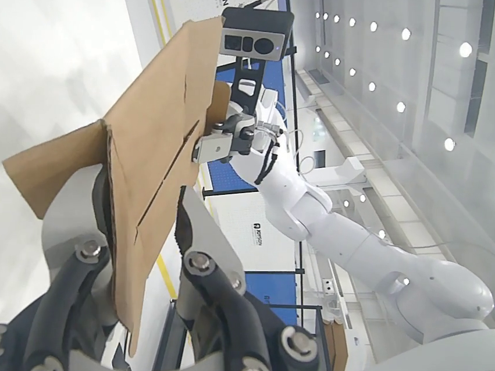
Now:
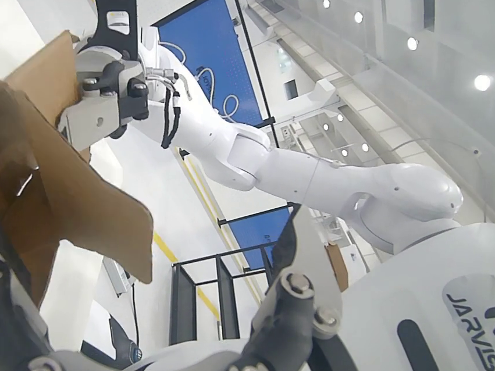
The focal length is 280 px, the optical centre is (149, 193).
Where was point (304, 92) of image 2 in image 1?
[332, 164]
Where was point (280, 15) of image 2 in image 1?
[324, 87]
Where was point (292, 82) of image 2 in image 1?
[322, 153]
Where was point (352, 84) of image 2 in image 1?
[381, 169]
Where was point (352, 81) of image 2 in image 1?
[382, 165]
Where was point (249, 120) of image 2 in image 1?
hidden
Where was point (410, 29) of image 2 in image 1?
[449, 130]
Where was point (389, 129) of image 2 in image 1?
[410, 222]
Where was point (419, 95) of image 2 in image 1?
[446, 195]
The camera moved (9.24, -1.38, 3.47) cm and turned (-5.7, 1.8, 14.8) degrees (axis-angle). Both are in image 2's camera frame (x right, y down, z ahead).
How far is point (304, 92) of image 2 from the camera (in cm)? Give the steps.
Match in image 1: (332, 164)
Lens distortion: small
Without the rotation = (332, 164) rotated by (5.7, -1.8, -14.8) degrees = (307, 91)
Shift in x = 307 - 304 = 3 px, too small to triangulate
Estimated depth: about 547.8 cm
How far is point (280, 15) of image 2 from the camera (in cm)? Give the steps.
Match in image 1: (324, 87)
Lens distortion: too large to triangulate
Estimated depth: about 567.3 cm
